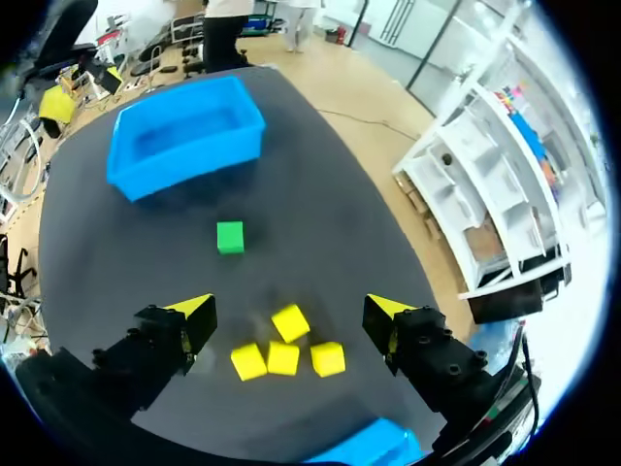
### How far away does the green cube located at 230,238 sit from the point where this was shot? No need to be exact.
The camera sees the green cube located at 230,238 at a depth of 225 mm.

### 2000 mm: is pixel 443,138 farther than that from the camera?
nope

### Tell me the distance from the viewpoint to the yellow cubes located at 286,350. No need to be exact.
The yellow cubes located at 286,350 is at a depth of 189 mm.

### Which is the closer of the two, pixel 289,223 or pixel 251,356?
Between pixel 289,223 and pixel 251,356, the lens is nearest to pixel 251,356.

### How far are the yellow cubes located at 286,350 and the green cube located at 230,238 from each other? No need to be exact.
The segment joining the yellow cubes located at 286,350 and the green cube located at 230,238 has a length of 140 mm.

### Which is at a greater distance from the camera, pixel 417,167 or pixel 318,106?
Looking at pixel 417,167 and pixel 318,106, the one further back is pixel 318,106.

